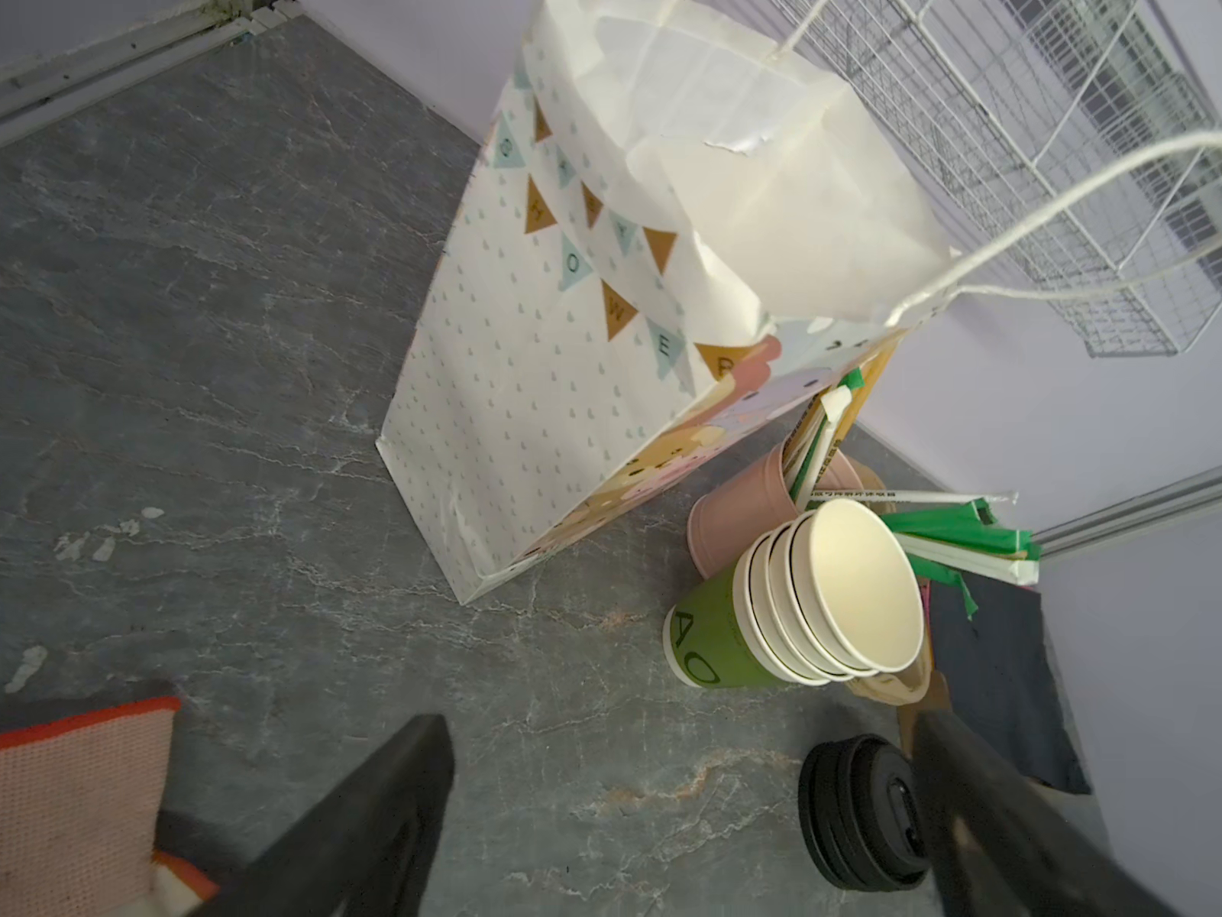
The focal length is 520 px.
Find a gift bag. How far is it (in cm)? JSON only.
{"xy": [698, 243], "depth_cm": 12.2}
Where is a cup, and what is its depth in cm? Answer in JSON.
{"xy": [856, 587], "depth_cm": 29.9}
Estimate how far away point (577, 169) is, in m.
0.145
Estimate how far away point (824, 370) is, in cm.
17.8
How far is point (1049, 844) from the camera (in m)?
0.064
